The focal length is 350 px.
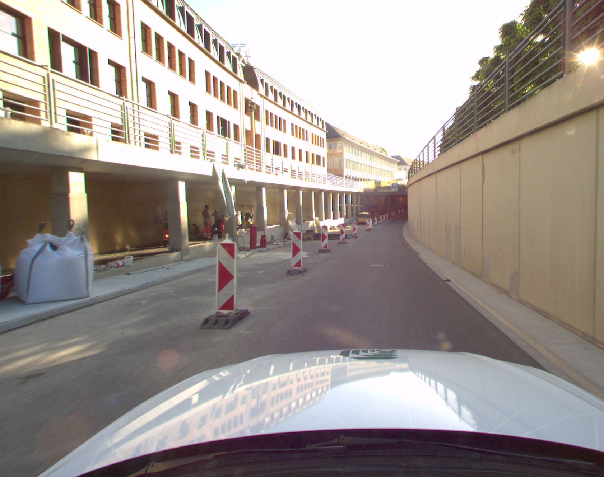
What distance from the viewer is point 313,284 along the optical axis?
8.26 metres

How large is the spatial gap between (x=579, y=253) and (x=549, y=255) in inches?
28.3

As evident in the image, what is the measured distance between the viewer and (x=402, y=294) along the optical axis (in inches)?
266

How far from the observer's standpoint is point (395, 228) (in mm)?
42218

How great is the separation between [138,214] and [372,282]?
12.6m

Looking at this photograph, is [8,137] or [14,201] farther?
[14,201]

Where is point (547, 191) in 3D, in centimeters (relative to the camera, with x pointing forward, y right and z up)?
(431, 344, 64)

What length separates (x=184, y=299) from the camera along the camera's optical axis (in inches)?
282

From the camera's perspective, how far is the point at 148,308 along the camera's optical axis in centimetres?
662

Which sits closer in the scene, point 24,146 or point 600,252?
point 600,252

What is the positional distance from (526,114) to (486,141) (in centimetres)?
190

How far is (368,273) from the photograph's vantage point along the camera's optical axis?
370 inches

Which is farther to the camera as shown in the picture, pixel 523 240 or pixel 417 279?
pixel 417 279

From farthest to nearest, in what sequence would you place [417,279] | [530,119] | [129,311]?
[417,279], [129,311], [530,119]

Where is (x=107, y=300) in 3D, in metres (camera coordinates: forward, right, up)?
(7.33, -3.49, -1.10)

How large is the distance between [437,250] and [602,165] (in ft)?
33.4

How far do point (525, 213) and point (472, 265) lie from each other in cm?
331

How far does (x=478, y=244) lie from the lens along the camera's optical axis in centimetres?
751

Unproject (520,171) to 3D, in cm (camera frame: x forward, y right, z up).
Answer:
(511, 360, 108)

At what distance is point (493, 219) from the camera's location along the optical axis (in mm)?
6504

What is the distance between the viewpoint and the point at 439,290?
22.6 feet

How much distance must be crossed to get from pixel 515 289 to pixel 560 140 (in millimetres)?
2691

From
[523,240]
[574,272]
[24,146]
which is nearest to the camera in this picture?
[574,272]
